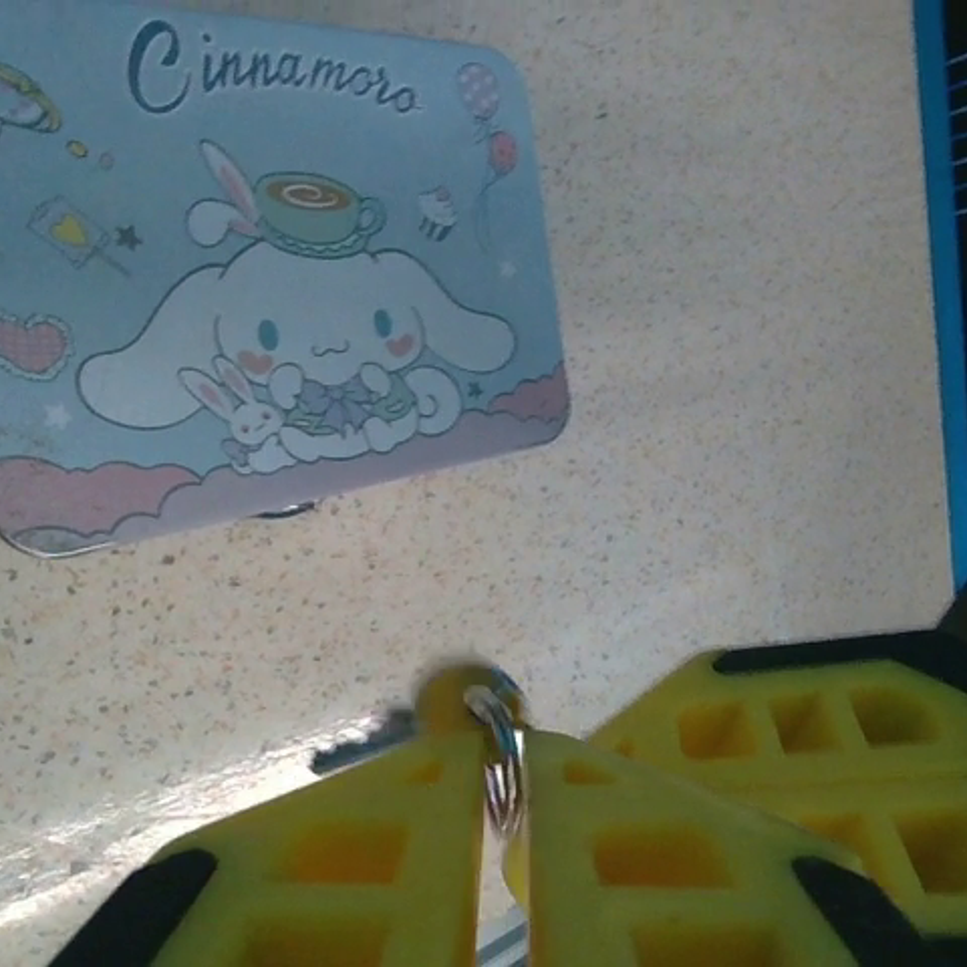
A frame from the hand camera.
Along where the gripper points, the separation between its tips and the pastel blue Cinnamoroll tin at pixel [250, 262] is 140 millimeters.
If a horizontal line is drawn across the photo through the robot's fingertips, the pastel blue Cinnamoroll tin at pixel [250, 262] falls above it.
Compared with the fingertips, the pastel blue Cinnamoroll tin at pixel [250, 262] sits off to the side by 67 millimeters left.
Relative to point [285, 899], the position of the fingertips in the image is higher.
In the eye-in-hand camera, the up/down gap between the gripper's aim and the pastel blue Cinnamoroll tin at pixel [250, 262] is 31 millimeters up.
